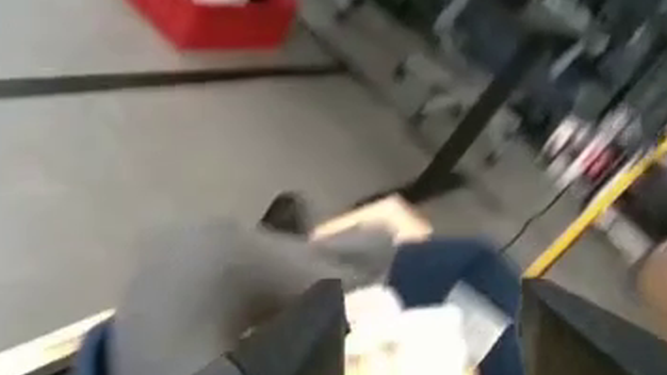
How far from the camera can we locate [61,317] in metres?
1.227

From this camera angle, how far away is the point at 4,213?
53.42 inches

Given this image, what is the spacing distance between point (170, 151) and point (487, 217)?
47.60 inches

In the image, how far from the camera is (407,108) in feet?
9.115

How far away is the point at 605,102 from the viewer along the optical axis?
269.3cm

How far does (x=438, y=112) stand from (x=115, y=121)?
148.4cm

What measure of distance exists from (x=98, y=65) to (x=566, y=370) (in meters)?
2.068

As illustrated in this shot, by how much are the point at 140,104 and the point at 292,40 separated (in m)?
1.050

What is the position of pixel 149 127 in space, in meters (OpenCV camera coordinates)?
(-0.545, -0.178, 1.849)

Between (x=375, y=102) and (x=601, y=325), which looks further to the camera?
(x=375, y=102)

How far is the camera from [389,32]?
323.1 cm

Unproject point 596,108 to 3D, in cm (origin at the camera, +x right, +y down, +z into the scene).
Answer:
(119.3, -35.8, 271.5)

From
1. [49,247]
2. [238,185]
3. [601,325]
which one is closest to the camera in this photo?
[601,325]

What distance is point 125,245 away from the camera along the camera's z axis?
1.448 metres

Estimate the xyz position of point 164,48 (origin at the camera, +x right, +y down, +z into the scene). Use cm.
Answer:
(-60.3, -50.0, 223.4)

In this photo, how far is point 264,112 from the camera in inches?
87.77

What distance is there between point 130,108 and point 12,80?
320mm

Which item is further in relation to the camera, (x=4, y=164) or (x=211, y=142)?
(x=211, y=142)

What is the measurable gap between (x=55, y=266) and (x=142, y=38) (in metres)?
1.149

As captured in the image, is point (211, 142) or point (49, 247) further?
point (211, 142)

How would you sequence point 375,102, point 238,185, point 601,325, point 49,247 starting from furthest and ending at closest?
point 375,102 → point 238,185 → point 49,247 → point 601,325

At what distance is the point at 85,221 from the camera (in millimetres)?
1451

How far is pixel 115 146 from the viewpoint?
1.707 m
